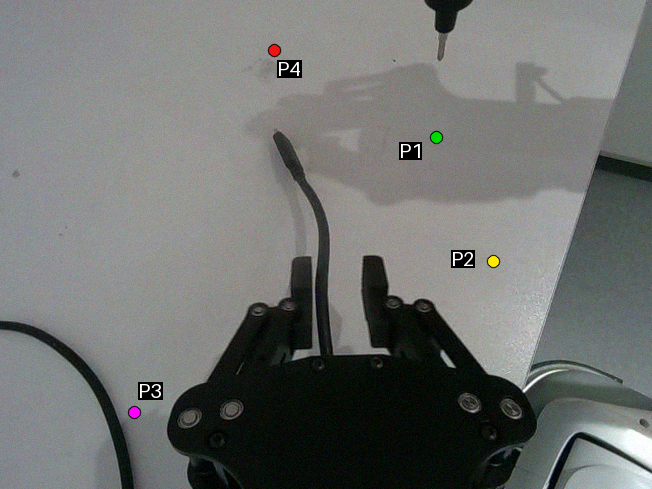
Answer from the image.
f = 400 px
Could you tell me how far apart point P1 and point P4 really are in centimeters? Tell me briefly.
About 14.5 cm, straight-line.

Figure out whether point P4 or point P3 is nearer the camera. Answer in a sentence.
That's point P3.

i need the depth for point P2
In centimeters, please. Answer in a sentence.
It's 20.2 cm away.

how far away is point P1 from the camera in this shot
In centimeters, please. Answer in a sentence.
It's 24.1 cm away.

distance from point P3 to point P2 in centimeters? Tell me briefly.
Just about 19.0 cm.

